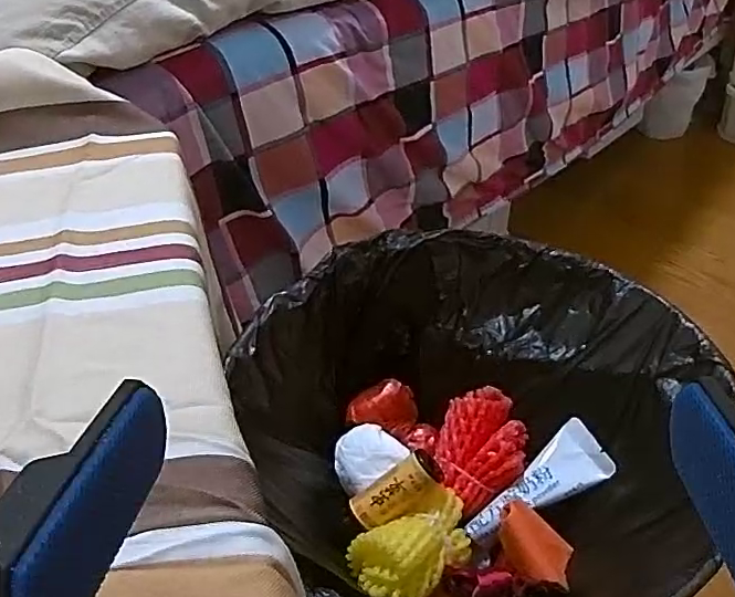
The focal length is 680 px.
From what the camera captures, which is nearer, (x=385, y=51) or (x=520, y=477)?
(x=520, y=477)

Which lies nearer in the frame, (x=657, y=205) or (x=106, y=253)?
(x=106, y=253)

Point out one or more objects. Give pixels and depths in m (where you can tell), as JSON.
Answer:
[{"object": "white squeeze tube", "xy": [557, 471], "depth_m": 0.373}, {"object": "yellow foam net", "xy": [408, 554]}, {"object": "small white-capped yellow bottle", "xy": [386, 471], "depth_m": 0.378}, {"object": "bed", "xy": [419, 67], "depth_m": 0.732}, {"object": "orange wrapper", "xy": [535, 543], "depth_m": 0.342}, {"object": "trash bin", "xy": [419, 289], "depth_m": 0.420}]

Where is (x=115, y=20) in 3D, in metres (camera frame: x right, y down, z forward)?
(-0.204, -0.213, 0.481)

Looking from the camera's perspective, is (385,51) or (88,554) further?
(385,51)

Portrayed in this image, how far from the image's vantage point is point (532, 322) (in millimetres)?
411

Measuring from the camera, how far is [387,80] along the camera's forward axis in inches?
27.60

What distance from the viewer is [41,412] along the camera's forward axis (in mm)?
228

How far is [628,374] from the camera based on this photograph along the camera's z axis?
1.205 feet

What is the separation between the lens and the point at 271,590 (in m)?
0.18

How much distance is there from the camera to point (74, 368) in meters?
0.24

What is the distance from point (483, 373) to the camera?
16.52 inches

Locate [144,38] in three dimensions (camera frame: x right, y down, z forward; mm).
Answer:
(-183, -203, 499)

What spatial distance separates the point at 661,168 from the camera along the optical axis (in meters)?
1.53

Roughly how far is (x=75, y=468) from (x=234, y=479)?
0.426 ft

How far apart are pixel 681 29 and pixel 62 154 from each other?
1.33 metres

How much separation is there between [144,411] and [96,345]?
0.544 ft

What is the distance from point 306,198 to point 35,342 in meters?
0.45
